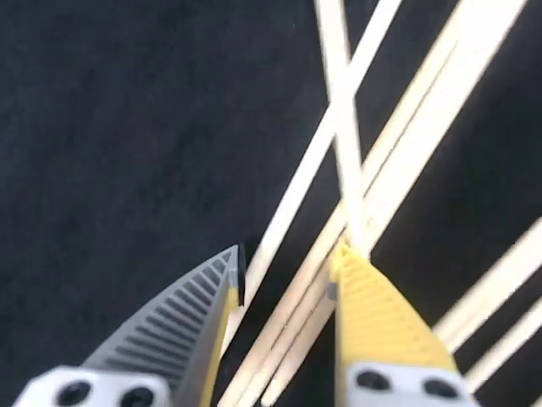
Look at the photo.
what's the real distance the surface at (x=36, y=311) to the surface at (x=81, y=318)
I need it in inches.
Approximately 0.6in.
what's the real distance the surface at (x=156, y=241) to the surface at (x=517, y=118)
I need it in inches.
Approximately 4.7in.
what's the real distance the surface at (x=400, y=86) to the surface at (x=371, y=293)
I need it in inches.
Approximately 2.5in.
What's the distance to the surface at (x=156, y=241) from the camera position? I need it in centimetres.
Approximately 12.4cm.
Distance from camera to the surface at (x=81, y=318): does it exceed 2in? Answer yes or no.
Yes.
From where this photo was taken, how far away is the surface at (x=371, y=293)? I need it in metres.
Approximately 0.102m.
